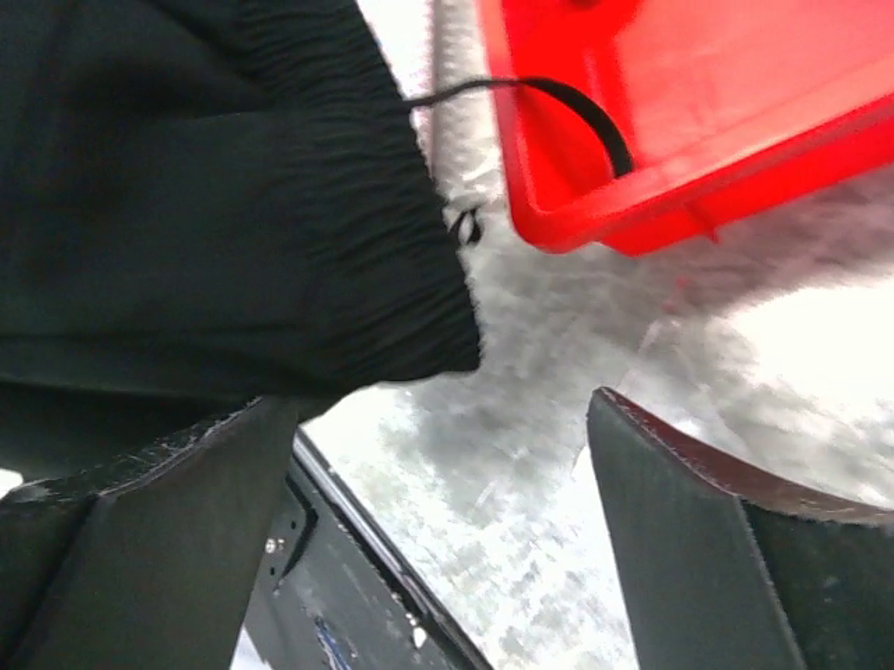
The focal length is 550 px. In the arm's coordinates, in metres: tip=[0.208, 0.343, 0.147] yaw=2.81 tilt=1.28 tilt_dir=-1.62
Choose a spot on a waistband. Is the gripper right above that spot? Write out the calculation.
Waistband: pixel (349, 237)
Spot straight below the gripper: (652, 439)
Error right in the image ≈ -0.008 m
Error up in the image ≈ 0.042 m
Image right, in the arm's axes = (cos(yaw), sin(yaw)) = (cos(2.81), sin(2.81)) = (-0.946, 0.326)
Image up, in the arm's axes = (-sin(yaw), cos(yaw)) = (-0.326, -0.946)
Move = error right × image right + error up × image up = -0.008 × (-0.946, 0.326) + 0.042 × (-0.326, -0.946) = (-0.006, -0.042) m
Goal = tip + move = (0.208, 0.343) + (-0.006, -0.042) = (0.202, 0.301) m
Distance to move = √((-0.006)² + (-0.042)²) = 0.042 m
Lined up (within 0.02 m)? 0.042 ≥ 0.02, so no
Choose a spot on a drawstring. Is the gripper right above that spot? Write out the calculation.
Drawstring: pixel (581, 103)
Spot straight below the gripper: (652, 439)
Error right in the image ≈ 0.010 m (measured in the arm's xy plane; from this camera angle, the point appears left of the landing spot)
Error up in the image ≈ 0.137 m
Image right, in the arm's axes = (cos(yaw), sin(yaw)) = (cos(2.81), sin(2.81)) = (-0.946, 0.326)
Image up, in the arm's axes = (-sin(yaw), cos(yaw)) = (-0.326, -0.946)
Move = error right × image right + error up × image up = 0.010 × (-0.946, 0.326) + 0.137 × (-0.326, -0.946) = (-0.054, -0.126) m
Goal = tip + move = (0.208, 0.343) + (-0.054, -0.126) = (0.154, 0.217) m
Distance to move = √((-0.054)² + (-0.126)²) = 0.137 m
Lined up (within 0.02 m)? 0.137 ≥ 0.02, so no
